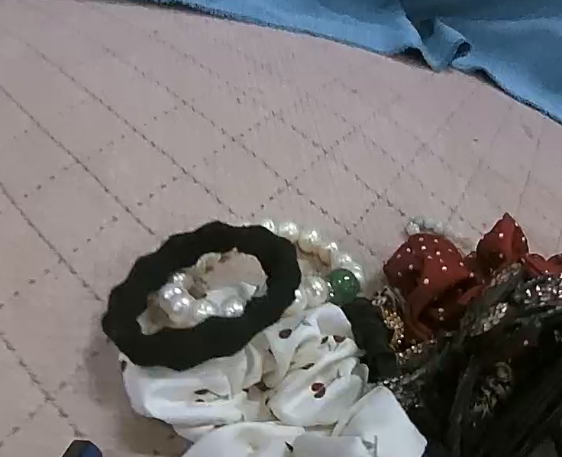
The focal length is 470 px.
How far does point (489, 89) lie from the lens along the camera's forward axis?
38.5cm

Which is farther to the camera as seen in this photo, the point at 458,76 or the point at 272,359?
the point at 458,76

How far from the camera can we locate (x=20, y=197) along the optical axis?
0.16 metres

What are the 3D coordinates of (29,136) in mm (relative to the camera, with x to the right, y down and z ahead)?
(-110, -46, 186)

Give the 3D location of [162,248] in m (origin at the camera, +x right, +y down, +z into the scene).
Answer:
(-0.038, 0.006, 0.146)

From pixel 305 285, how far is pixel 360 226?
0.244ft

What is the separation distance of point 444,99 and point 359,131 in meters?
0.12

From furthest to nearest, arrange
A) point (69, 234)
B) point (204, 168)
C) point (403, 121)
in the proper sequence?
point (403, 121), point (204, 168), point (69, 234)

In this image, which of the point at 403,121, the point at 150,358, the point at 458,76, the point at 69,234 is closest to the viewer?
the point at 150,358

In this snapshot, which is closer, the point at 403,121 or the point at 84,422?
the point at 84,422

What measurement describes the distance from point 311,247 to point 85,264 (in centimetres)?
8.5

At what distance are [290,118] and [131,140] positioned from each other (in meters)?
0.09

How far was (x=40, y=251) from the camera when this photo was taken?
14.8 centimetres

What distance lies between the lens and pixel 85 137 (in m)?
0.19

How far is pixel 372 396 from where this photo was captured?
0.11 m

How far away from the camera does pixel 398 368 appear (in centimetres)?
11.7

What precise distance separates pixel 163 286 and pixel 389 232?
112mm

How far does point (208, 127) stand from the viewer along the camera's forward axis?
0.723ft

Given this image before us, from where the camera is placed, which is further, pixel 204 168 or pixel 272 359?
pixel 204 168

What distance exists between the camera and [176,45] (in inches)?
10.73

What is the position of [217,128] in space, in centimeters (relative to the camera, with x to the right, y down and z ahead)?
(-3.0, -4.8, 22.1)

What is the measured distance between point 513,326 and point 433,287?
0.165ft

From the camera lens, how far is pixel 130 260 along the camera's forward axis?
0.16 meters
